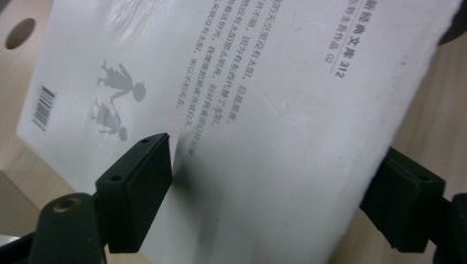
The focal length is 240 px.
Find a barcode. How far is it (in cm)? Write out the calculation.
Location: (45, 100)
Edge pixels: (39, 127), (48, 89)
Size in the image = sqrt((48 - 39)**2 + (127 - 89)**2) = 39 px
Physical size ~ 2.5 cm
Distance from the camera = focal length * physical size / size in the image = 240 * 2.5 / 39 = 15.4 cm
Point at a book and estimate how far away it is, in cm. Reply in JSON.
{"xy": [274, 81], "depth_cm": 7.7}
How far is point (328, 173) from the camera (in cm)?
6.8
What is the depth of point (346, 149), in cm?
7.4
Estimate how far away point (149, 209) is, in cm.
7.1
